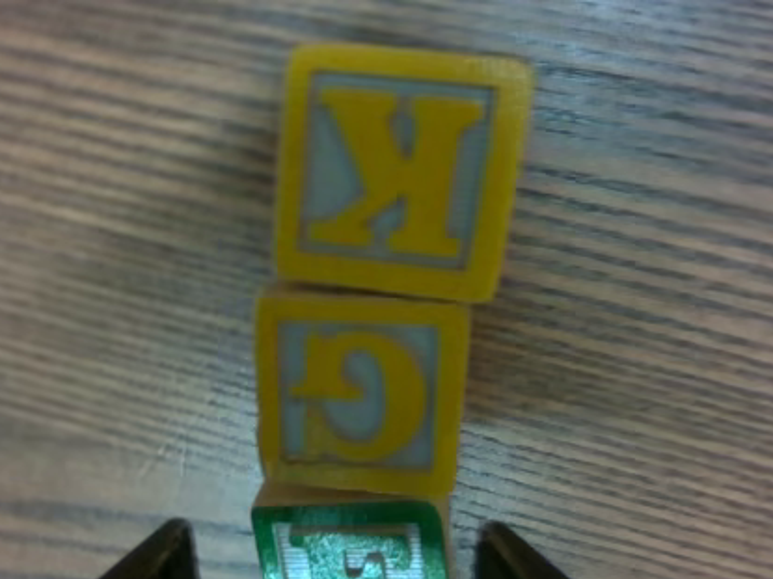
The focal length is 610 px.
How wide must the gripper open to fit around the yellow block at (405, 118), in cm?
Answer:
3.0 centimetres
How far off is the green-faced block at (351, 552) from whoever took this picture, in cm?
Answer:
9.2 centimetres
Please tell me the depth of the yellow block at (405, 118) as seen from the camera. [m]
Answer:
0.074 metres
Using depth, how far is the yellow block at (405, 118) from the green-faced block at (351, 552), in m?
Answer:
0.063 metres
